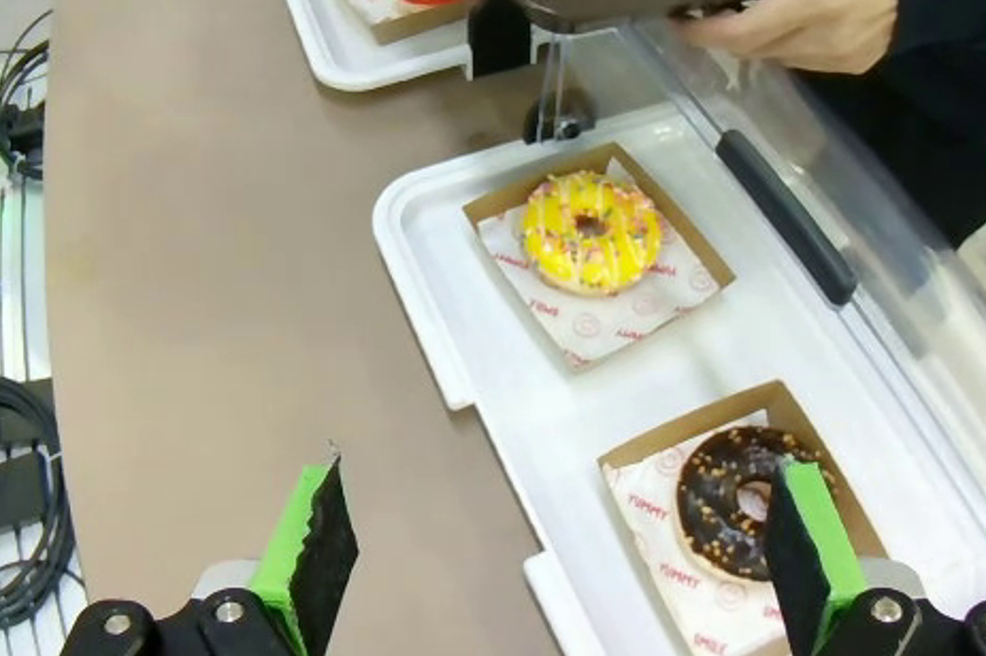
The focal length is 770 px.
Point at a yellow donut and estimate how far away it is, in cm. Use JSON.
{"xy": [590, 228], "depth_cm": 51.0}
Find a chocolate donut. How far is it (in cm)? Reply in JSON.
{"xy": [742, 454], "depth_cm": 42.3}
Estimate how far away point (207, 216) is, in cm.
53.9
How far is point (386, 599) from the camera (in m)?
0.397
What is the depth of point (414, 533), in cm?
42.0
